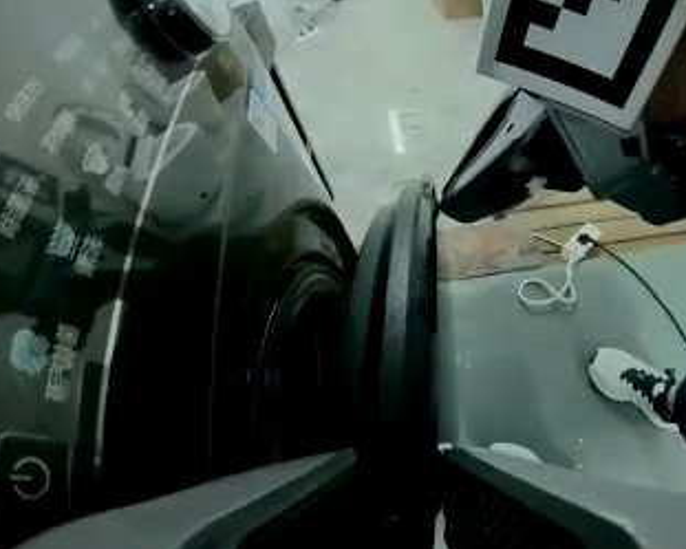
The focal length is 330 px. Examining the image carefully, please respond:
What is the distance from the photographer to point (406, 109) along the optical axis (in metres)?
1.67

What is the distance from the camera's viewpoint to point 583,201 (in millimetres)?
963

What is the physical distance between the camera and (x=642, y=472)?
0.49m

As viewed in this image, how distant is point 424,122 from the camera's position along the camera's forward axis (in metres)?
1.58

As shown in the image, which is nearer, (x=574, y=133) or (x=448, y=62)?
(x=574, y=133)

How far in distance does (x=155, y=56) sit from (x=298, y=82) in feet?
7.50

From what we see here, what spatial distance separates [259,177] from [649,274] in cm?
103.7

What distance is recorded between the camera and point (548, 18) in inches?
3.22

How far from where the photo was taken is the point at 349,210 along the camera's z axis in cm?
142.4

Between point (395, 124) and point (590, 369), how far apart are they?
1.44m

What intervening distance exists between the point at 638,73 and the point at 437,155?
1.49m

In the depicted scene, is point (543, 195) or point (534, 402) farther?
point (543, 195)

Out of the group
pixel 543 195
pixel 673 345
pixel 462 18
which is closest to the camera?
pixel 673 345

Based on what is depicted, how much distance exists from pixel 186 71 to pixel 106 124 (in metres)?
0.07

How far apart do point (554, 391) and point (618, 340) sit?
0.742 feet

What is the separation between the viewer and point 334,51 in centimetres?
217.3

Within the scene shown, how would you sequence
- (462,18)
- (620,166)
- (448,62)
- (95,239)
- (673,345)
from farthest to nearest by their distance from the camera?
(462,18)
(448,62)
(673,345)
(620,166)
(95,239)

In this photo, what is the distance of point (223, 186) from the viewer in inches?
6.15

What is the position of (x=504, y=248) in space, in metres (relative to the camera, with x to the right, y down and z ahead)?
(0.450, -0.079, 0.864)

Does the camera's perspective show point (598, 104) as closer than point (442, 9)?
Yes

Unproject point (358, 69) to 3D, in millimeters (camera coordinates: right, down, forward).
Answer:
(69, -1331, 1979)

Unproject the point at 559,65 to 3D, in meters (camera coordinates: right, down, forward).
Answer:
(0.072, -0.075, 0.090)

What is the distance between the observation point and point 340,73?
6.568 ft
